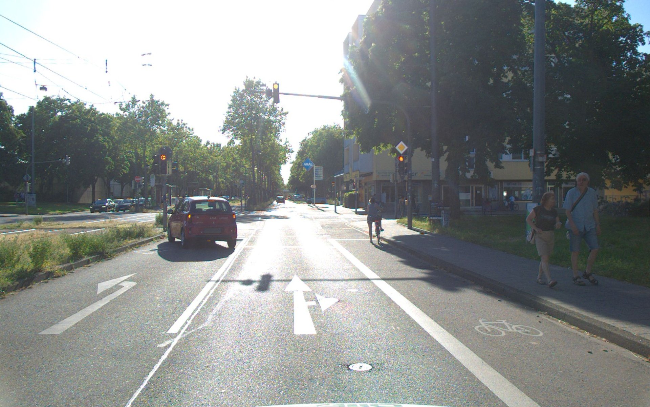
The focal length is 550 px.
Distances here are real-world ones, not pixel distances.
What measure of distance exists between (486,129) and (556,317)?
17918 millimetres

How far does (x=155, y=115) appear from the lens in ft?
196

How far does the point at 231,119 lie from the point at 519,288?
56.4 m

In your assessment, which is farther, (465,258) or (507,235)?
(507,235)

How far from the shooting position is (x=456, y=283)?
1025 cm

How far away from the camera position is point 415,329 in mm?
6531

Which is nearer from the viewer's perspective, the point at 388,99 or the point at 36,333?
the point at 36,333

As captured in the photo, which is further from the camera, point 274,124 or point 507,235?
point 274,124

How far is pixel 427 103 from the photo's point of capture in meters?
28.7

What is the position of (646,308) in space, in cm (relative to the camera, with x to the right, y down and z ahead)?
(416, 135, 719)

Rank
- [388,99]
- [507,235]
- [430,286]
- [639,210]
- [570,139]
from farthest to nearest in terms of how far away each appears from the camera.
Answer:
[639,210]
[570,139]
[388,99]
[507,235]
[430,286]

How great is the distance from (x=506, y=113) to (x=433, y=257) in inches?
492

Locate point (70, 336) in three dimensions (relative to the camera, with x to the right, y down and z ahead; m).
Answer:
(-2.92, 1.46, 6.14)

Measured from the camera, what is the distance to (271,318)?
7.09 metres

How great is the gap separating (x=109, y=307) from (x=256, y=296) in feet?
7.01

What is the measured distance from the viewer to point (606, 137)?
26.0 meters

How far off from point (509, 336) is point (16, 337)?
5.54 metres

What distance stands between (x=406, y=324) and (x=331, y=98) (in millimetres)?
17967

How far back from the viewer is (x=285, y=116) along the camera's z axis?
6433 cm

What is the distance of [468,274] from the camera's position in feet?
36.2

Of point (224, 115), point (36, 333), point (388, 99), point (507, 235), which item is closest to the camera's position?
point (36, 333)

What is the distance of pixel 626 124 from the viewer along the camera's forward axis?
2380cm

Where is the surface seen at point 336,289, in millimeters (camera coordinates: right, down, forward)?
(97, 1450, 9377)
